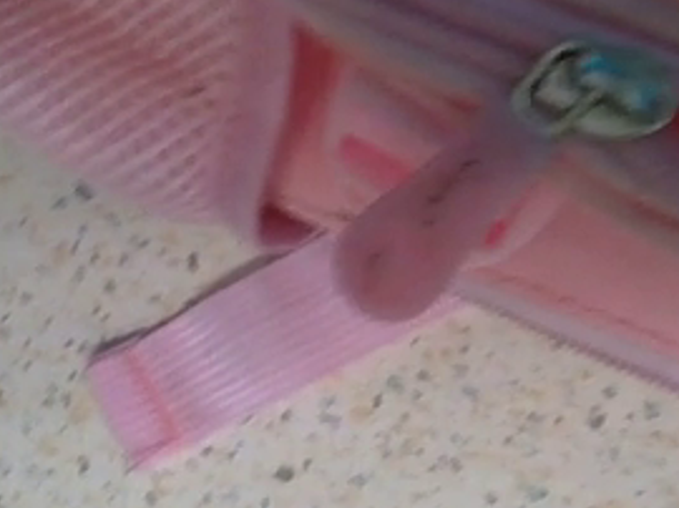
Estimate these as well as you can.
The spot at pixel column 403, row 41 sits 11.1 centimeters from the camera.
The spot at pixel column 31, row 207 and the spot at pixel column 403, row 41 are 12.8 centimeters apart.
Along the camera's viewing axis, the spot at pixel column 66, row 204 is 21.2 centimeters out.
The Euclidean distance from the spot at pixel column 159, row 423 to the spot at pixel column 456, row 64 measures 12.7 centimeters.
A string stretched from the spot at pixel column 79, row 401 to the spot at pixel column 66, row 204 would measure 4.4 centimeters.
In this image, the depth of the spot at pixel column 79, row 401 is roughly 21.4 centimeters.
The spot at pixel column 456, row 64 has a depth from the camera of 11.0 centimeters.
The camera's distance to the spot at pixel column 159, row 423 comes out to 21.1 centimeters.
